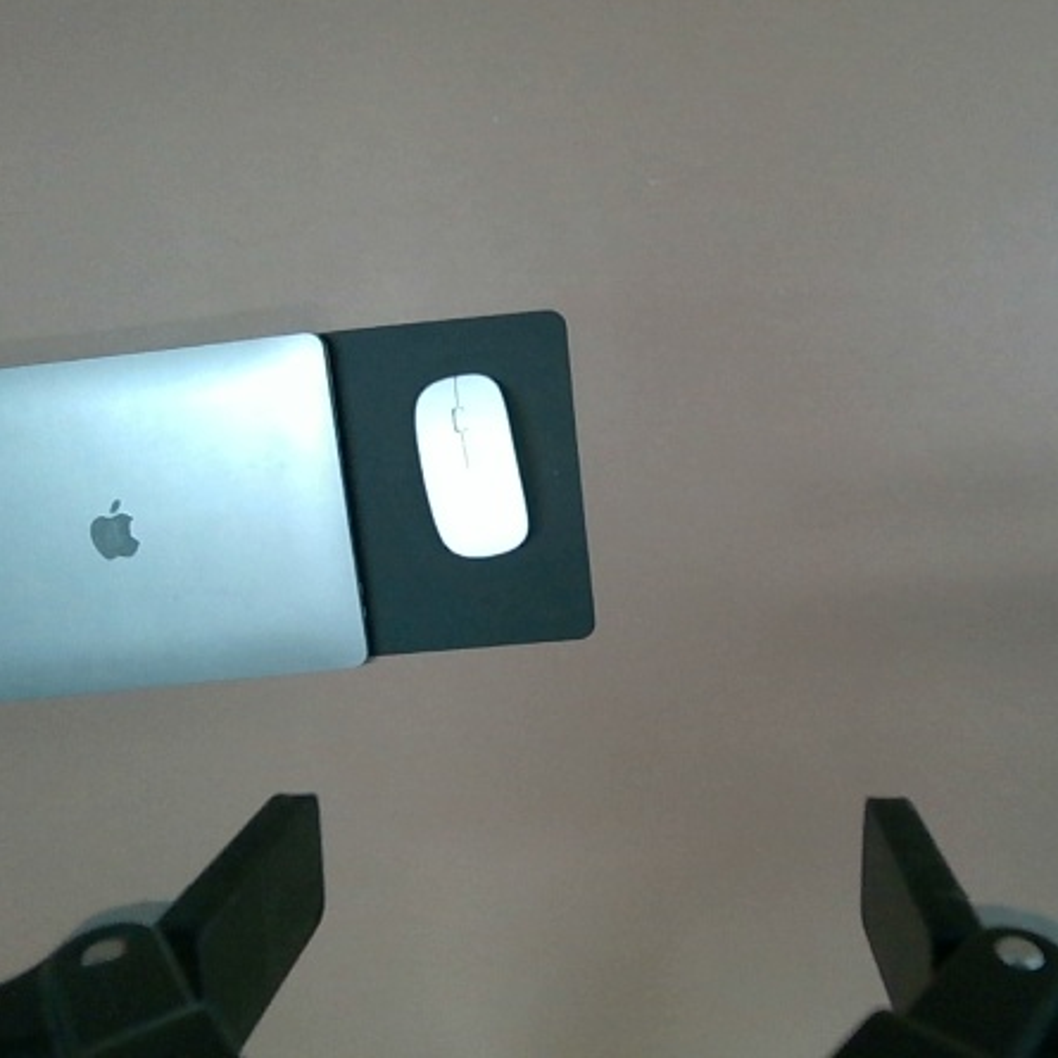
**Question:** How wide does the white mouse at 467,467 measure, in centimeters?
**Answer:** 6.1 centimeters.

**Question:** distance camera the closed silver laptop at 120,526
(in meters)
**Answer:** 0.579 meters.

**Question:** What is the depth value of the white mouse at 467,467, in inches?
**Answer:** 22.4 inches.

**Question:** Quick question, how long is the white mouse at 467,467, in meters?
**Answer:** 0.115 meters.

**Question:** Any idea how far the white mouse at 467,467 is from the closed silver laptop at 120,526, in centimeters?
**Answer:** 22.6 centimeters.

